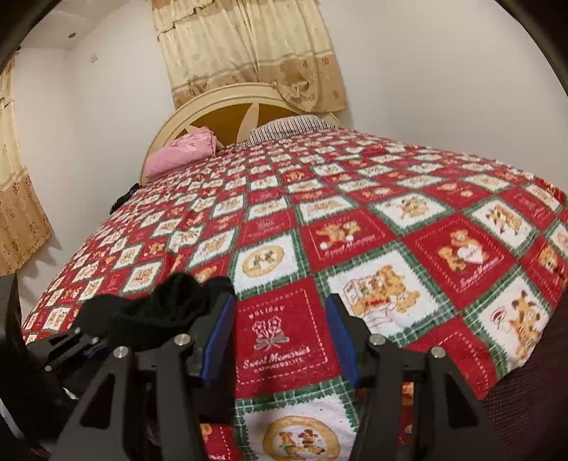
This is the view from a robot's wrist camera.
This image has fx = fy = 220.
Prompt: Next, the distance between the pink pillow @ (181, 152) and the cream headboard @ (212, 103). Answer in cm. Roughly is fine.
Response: ~54 cm.

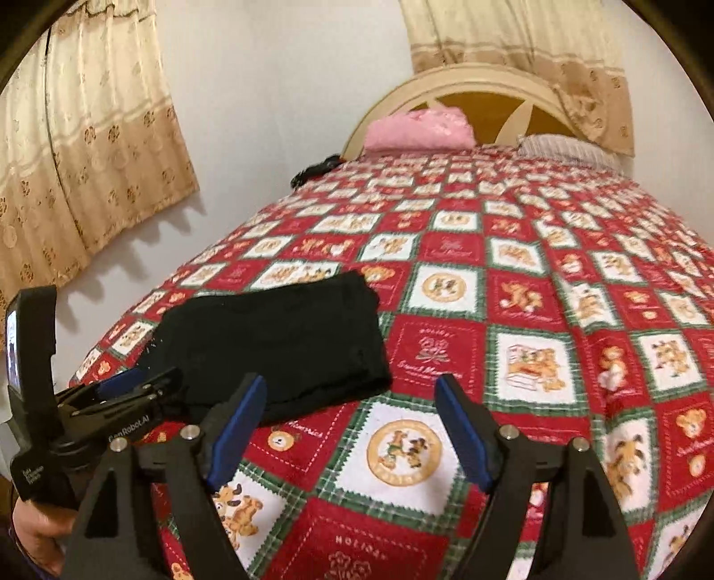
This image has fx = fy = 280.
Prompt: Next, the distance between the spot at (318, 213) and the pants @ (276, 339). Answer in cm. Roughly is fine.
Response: ~44 cm.

